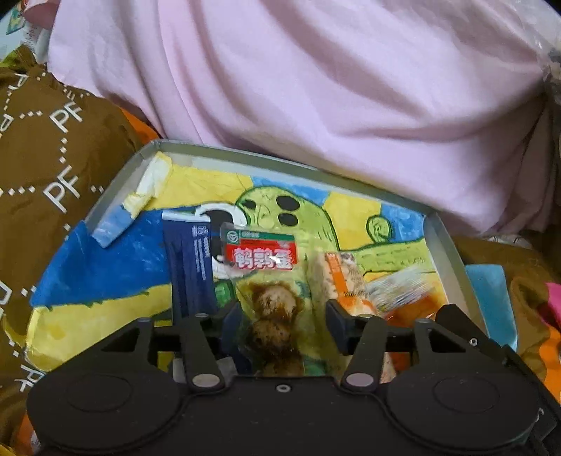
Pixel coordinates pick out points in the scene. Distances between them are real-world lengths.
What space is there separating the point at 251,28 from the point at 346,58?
0.361 feet

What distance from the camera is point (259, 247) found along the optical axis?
0.20 metres

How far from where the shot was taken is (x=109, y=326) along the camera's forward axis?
0.480 ft

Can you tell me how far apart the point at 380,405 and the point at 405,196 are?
0.28 m

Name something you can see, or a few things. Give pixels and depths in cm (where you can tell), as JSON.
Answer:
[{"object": "shallow grey box", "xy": [281, 163], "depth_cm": 27.3}, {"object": "quail egg packet", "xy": [270, 281], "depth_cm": 18.9}, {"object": "orange packet", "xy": [340, 279], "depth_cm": 18.5}, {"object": "brown PF-print quilt", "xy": [53, 158]}, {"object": "dark blue sachet", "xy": [189, 267], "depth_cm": 18.7}, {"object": "blurred red snack packet", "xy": [403, 295], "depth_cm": 22.3}]

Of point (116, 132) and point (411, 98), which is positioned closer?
point (116, 132)

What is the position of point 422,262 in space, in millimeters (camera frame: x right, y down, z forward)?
(158, 23, 270)

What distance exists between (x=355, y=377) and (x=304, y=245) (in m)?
0.18

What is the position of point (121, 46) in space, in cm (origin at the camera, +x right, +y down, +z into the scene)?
(-19.6, -23.6, 20.1)

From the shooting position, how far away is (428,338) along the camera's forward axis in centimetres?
7.7

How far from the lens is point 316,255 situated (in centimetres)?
20.0

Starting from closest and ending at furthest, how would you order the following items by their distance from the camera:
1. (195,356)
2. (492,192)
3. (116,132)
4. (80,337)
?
1. (195,356)
2. (80,337)
3. (116,132)
4. (492,192)

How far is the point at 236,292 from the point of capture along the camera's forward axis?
0.587 ft

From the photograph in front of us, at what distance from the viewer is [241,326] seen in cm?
16.1

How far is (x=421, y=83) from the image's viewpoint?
0.23 m

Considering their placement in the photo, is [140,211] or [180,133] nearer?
[140,211]

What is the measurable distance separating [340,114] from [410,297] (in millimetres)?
202

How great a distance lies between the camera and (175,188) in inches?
9.77
